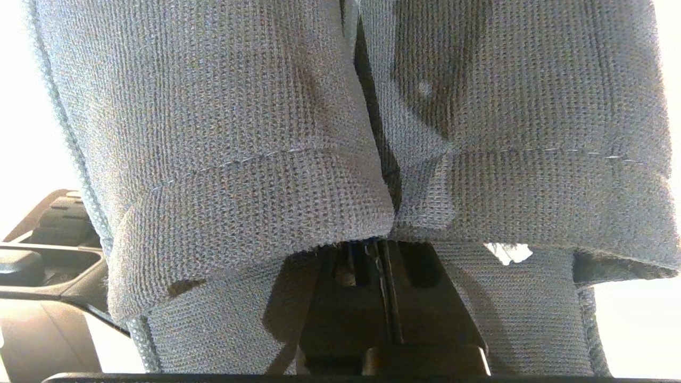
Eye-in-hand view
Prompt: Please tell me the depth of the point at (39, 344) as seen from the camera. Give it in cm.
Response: 29.1

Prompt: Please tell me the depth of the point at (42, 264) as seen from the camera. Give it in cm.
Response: 31.1

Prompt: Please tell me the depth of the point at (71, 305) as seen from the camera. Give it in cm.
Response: 26.6

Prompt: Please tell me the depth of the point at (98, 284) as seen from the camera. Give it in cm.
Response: 28.9

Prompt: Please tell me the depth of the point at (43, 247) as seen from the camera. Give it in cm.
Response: 33.4

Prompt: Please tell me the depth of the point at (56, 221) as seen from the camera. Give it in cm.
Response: 38.0

